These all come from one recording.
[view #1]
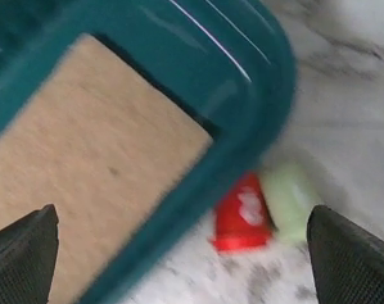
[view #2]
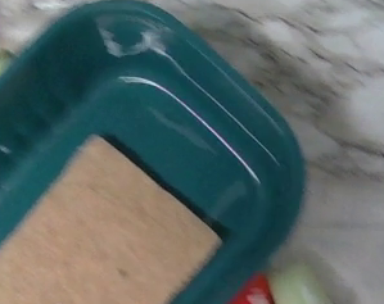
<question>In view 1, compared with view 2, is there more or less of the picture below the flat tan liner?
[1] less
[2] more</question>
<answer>[2]</answer>
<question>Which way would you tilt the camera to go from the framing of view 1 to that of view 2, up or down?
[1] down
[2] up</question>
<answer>[2]</answer>
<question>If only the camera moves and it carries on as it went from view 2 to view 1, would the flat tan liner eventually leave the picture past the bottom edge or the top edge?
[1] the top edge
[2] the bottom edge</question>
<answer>[1]</answer>
